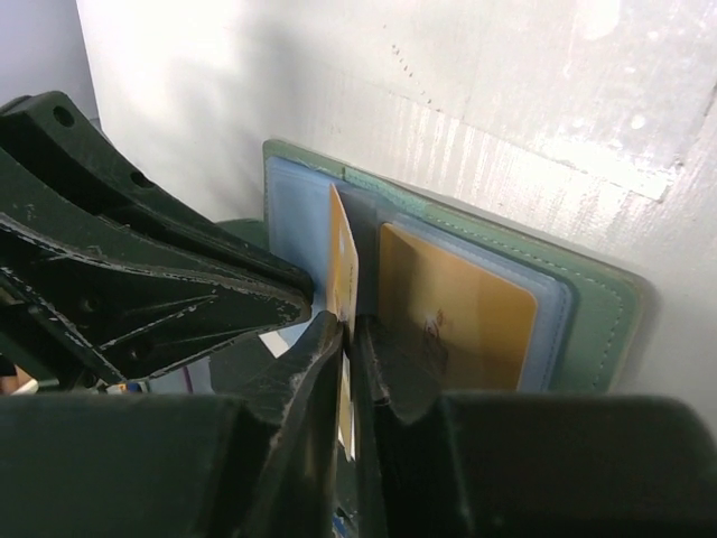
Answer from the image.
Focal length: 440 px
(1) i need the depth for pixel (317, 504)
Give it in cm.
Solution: 7.0
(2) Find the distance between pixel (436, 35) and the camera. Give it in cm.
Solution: 11.2
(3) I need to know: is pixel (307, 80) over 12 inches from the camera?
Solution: No.
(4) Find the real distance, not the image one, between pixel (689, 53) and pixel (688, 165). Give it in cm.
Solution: 1.8
